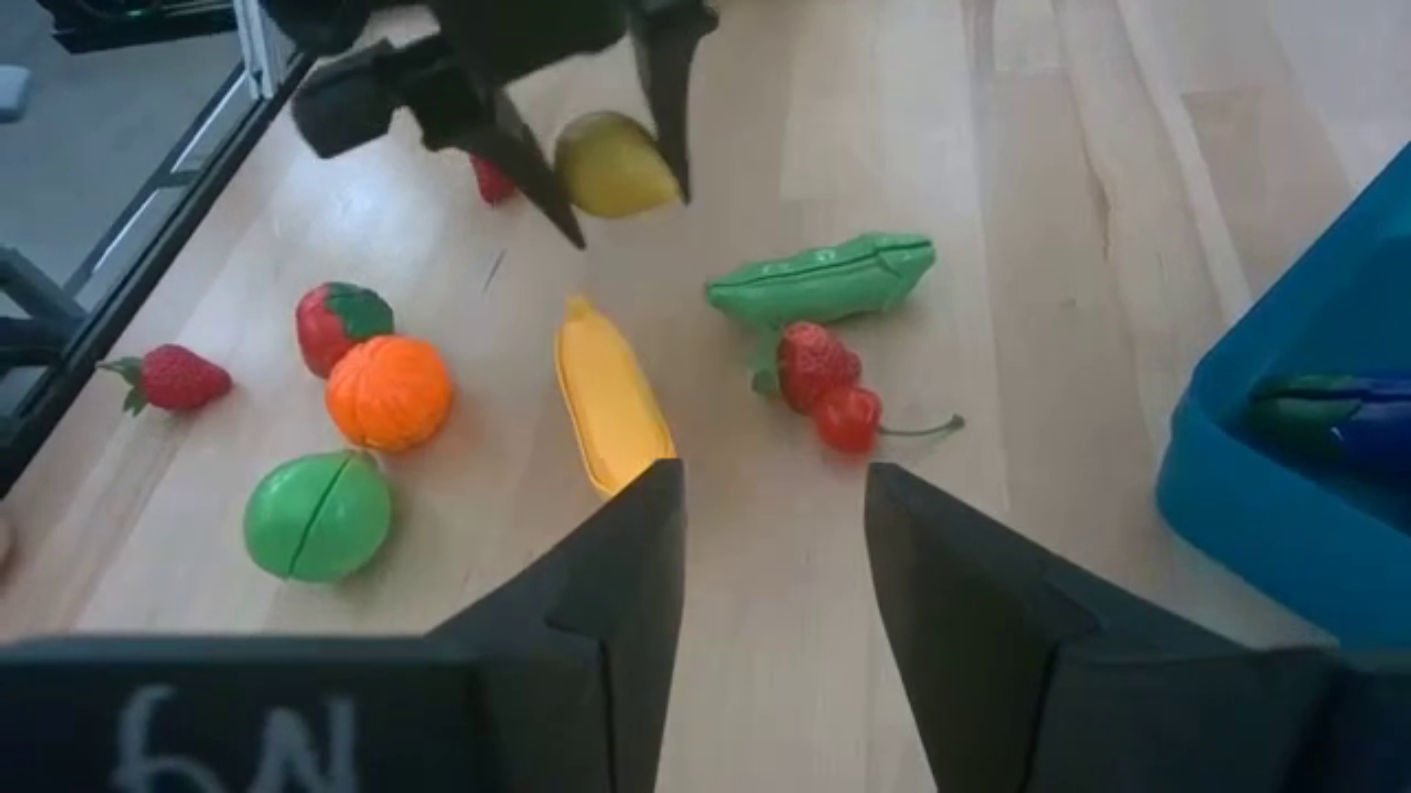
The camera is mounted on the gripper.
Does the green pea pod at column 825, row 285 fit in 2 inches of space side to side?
yes
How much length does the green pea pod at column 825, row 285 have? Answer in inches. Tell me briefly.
It's about 3.6 inches long.
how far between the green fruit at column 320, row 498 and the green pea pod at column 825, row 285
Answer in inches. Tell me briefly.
I get 8.2 inches.
